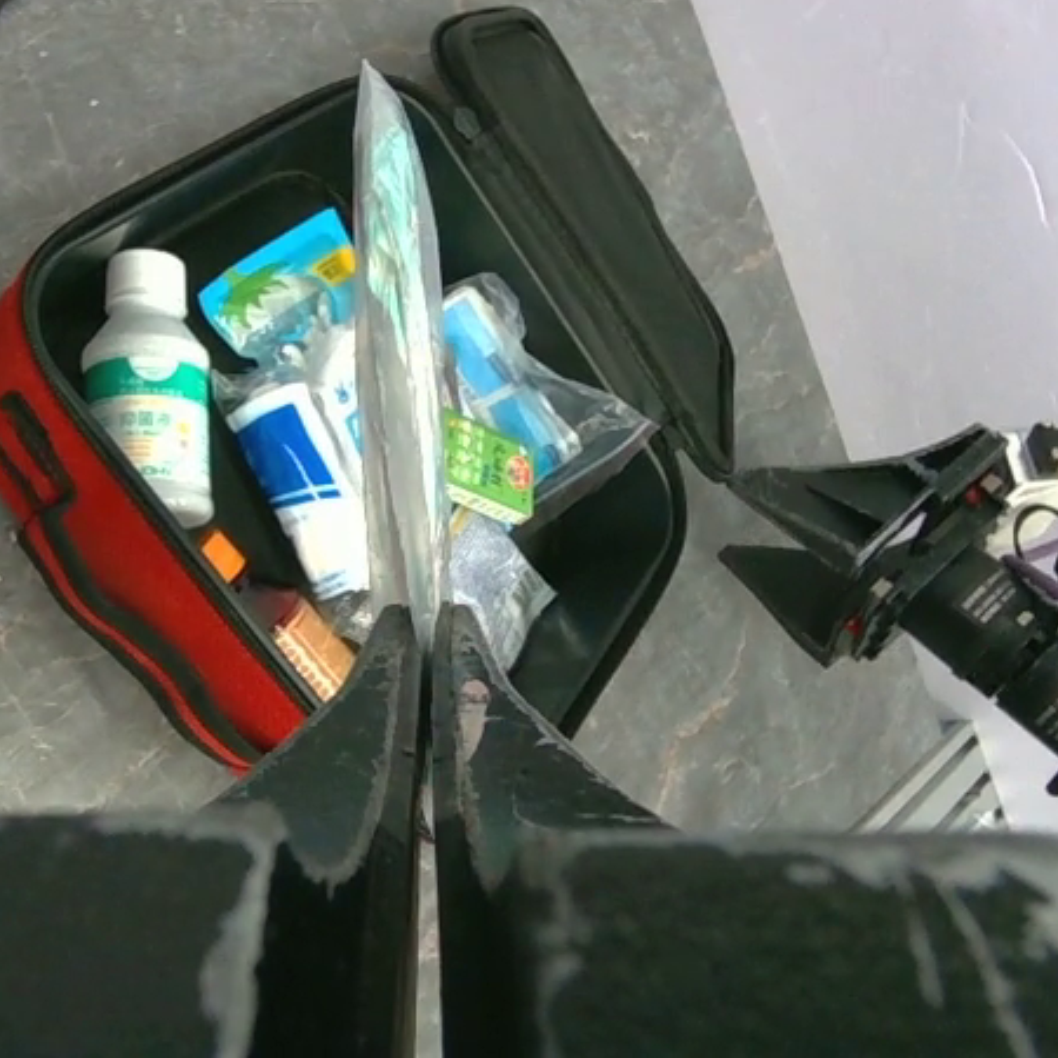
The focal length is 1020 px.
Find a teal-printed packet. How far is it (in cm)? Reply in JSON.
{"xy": [276, 295], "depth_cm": 42.9}
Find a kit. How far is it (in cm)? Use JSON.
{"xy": [546, 217], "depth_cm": 47.2}
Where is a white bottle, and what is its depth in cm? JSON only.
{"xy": [144, 363], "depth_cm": 35.6}
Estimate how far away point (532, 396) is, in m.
0.469
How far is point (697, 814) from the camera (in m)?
0.564
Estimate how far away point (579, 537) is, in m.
0.495
